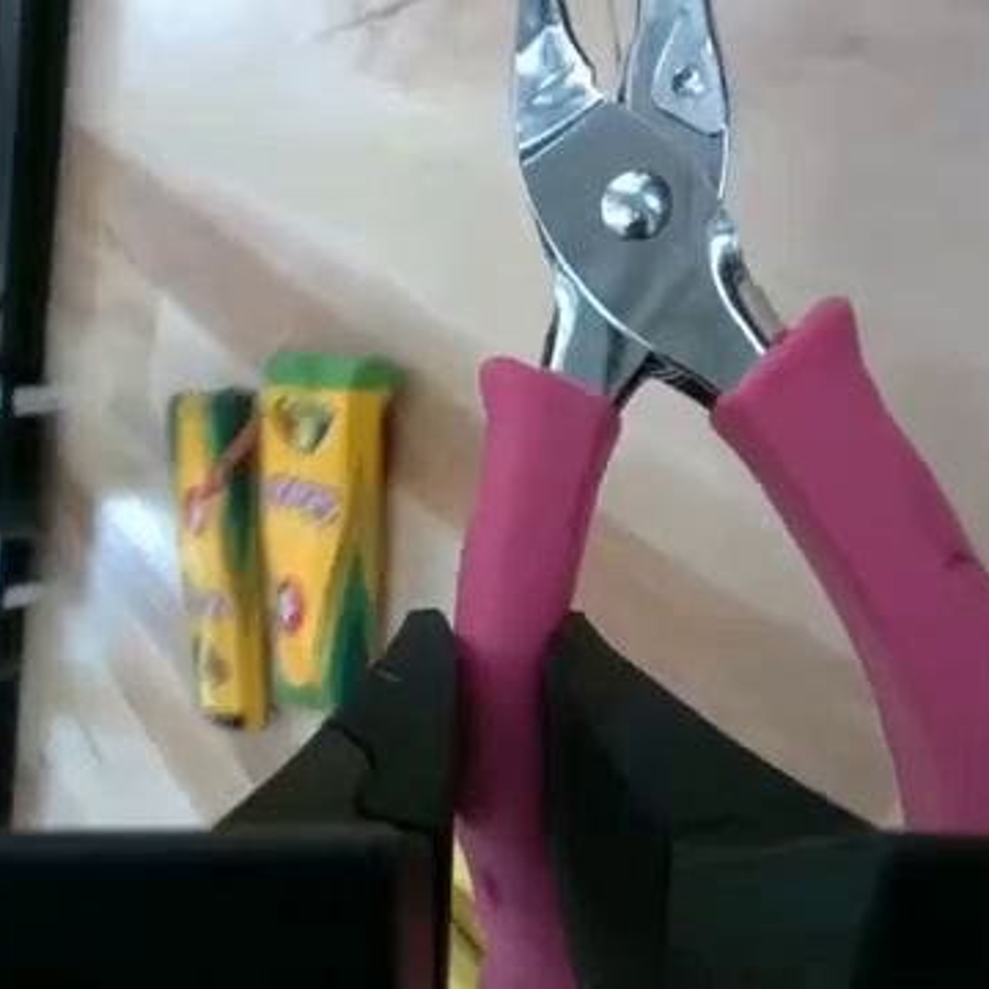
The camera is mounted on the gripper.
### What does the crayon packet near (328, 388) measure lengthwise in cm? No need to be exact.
9cm

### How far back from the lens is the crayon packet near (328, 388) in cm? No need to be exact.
22cm

